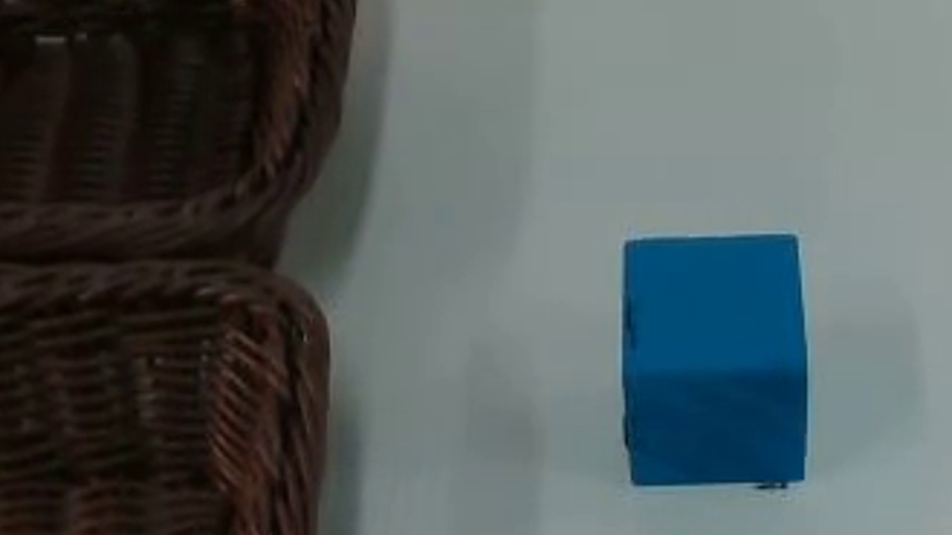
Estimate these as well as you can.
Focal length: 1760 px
**Question:** in the image, relative to the brown wicker basket at <15, 490>, is the blue cube at <716, 357> left or right?
**Answer:** Right.

**Question:** To drag the blue cube at <716, 357> across to the brown wicker basket at <15, 490>, does it go up or down in the image?
**Answer:** Down.

**Question:** Is the blue cube at <716, 357> wider than 2.1 cm across? Return a boolean.
**Answer:** True

